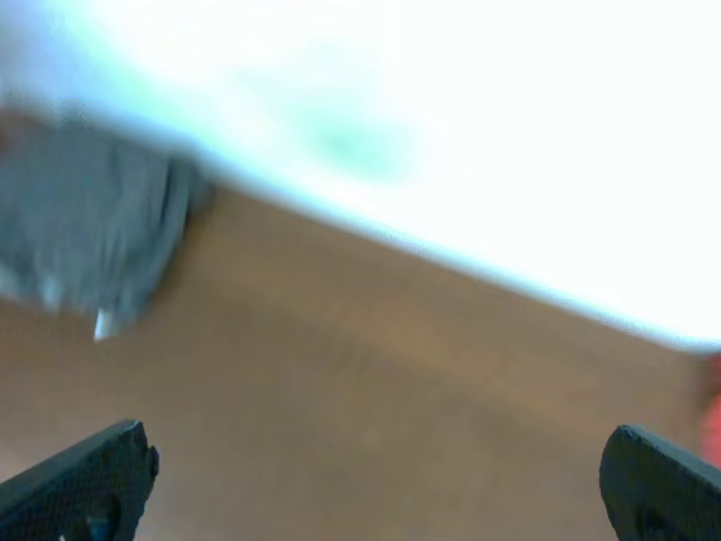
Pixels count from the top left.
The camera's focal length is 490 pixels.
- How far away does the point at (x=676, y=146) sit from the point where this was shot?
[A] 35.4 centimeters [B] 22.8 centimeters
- [A]
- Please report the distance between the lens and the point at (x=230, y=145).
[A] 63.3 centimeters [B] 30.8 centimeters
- [A]
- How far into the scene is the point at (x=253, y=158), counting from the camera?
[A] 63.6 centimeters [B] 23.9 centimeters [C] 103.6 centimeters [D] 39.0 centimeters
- [A]
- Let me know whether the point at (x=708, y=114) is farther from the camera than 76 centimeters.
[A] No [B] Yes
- [A]
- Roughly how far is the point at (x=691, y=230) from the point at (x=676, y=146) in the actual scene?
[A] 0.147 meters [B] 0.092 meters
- [B]
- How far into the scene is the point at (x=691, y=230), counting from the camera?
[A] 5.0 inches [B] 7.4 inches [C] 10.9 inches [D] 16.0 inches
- [D]
